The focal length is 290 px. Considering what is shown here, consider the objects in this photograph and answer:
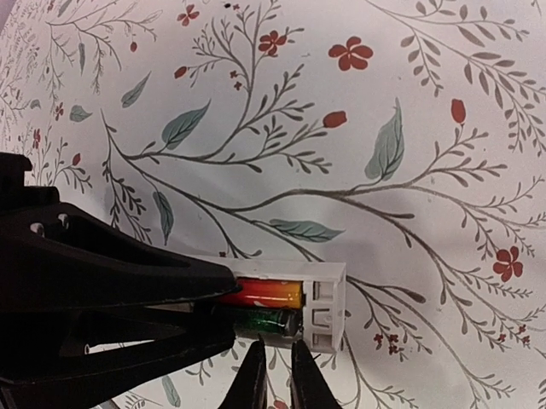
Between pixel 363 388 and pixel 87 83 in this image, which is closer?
pixel 363 388

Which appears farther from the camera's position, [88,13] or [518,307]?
[88,13]

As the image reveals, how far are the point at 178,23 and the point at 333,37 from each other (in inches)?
3.45

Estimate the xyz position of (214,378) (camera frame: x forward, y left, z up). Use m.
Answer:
(0.132, 0.032, -0.093)

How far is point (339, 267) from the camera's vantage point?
0.326ft

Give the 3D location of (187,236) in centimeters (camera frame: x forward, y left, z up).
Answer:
(13.4, 4.1, -1.6)

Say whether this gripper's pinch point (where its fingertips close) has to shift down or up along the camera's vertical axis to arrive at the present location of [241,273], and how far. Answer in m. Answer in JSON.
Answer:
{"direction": "up", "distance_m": 0.027}

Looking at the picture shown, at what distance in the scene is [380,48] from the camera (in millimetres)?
101

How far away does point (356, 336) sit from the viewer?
108 millimetres

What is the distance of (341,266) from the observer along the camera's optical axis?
0.101 m

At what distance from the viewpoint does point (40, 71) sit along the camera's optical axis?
196mm

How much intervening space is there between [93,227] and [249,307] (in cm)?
6.5

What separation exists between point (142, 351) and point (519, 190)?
0.465 ft

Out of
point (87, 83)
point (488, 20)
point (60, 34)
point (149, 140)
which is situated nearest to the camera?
point (488, 20)

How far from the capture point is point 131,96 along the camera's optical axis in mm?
146

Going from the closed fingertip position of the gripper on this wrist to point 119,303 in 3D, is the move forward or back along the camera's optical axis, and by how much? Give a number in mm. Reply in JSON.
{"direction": "back", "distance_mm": 26}

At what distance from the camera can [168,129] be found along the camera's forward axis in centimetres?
13.7

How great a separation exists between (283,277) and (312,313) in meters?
0.016

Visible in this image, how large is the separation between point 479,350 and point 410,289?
4.5 cm

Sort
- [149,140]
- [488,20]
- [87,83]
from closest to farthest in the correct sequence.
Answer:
[488,20]
[149,140]
[87,83]

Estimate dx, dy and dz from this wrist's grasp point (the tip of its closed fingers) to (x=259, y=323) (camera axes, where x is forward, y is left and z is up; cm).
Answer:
(0.1, 0.6, 1.1)

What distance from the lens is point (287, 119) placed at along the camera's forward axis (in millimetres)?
115

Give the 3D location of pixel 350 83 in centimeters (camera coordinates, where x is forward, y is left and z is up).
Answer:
(10.6, -3.0, 4.7)

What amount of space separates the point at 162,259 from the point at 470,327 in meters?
0.120

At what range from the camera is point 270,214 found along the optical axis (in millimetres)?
119

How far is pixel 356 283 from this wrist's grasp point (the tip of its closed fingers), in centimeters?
4.0

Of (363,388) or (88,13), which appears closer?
(363,388)
